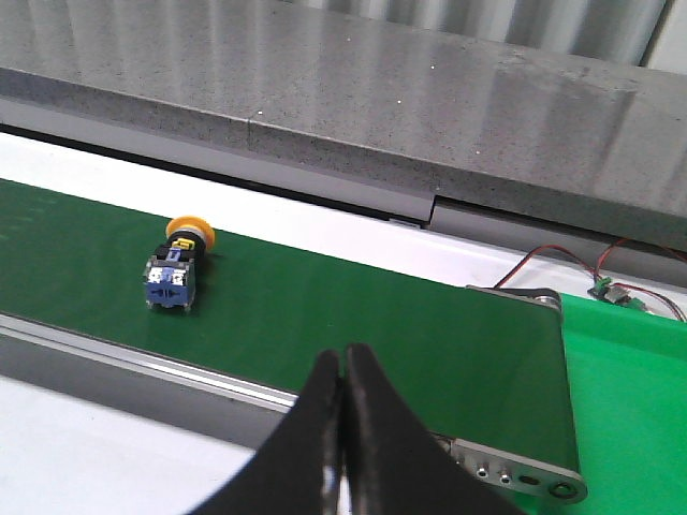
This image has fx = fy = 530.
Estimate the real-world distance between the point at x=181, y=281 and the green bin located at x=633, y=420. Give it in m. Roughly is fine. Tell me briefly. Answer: Estimated: 0.37m.
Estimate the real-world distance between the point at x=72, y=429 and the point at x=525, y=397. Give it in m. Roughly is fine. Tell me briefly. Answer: Estimated: 0.31m.
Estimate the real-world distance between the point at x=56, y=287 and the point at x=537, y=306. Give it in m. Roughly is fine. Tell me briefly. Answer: Estimated: 0.37m.
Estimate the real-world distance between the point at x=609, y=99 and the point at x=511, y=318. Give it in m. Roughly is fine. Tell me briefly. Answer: Estimated: 0.57m.
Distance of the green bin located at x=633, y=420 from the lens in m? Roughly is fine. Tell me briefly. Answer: I'd say 0.43m.
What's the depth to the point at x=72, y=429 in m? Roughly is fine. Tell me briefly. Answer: I'd say 0.38m.
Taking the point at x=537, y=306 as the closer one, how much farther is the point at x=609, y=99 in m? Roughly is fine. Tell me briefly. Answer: It's 0.39m farther away.
